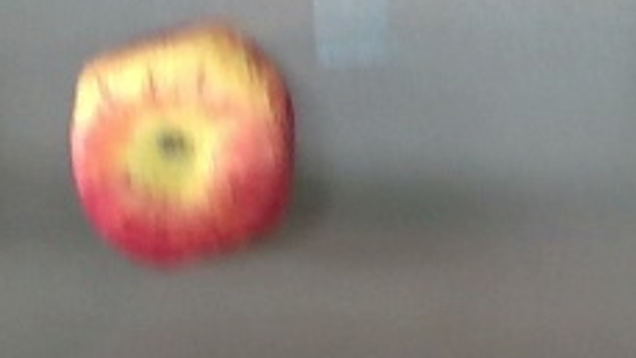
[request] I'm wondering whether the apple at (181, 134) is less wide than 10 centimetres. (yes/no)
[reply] Yes.
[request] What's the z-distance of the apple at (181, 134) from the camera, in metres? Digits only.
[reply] 0.303
